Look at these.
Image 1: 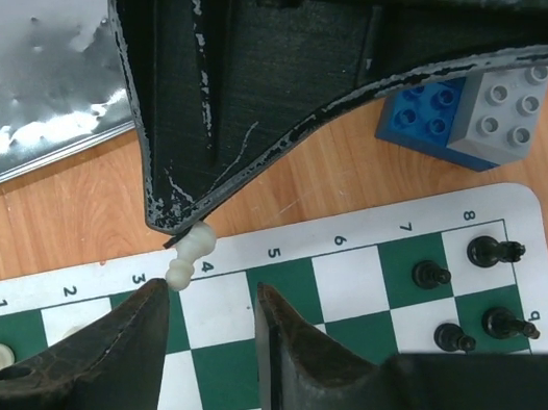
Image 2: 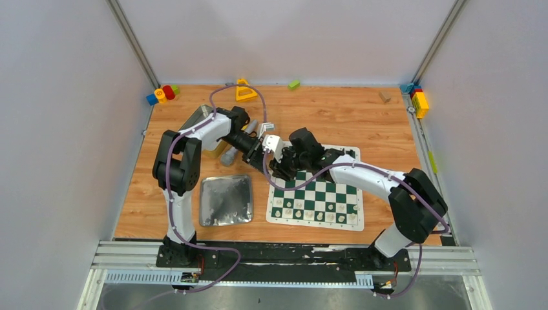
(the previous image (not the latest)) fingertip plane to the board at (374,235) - 76 mm.
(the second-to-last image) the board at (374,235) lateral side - Right.
